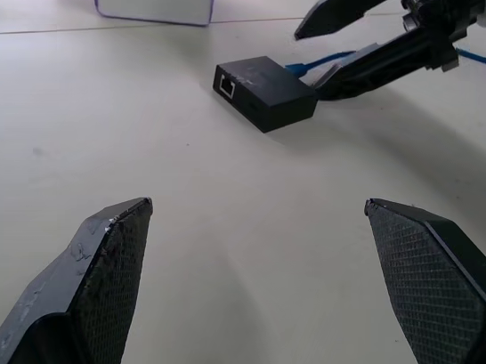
The true width of the box is 6.2 centimeters.
From where the picture was taken, the box is about 21.1 centimeters away.
